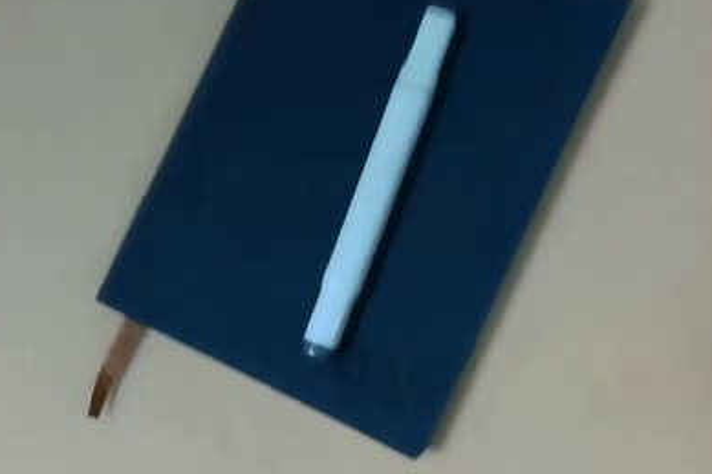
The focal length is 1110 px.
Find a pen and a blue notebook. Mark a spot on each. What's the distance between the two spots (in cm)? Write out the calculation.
Pen: pixel (409, 101), depth ≈ 46.3 cm
Blue notebook: pixel (222, 260), depth ≈ 47.5 cm
Offset in the image plane ≈ 10.4 cm
Depth offset = 47.5 - 46.3 = 1.2 cm
Total distance = sqrt(offset in the image plane^2 + depth offset^2) = sqrt(10.4^2 + 1.2^2) = 10.5 cm
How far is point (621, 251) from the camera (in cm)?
46.2
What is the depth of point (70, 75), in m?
0.507
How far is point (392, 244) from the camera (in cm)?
46.5
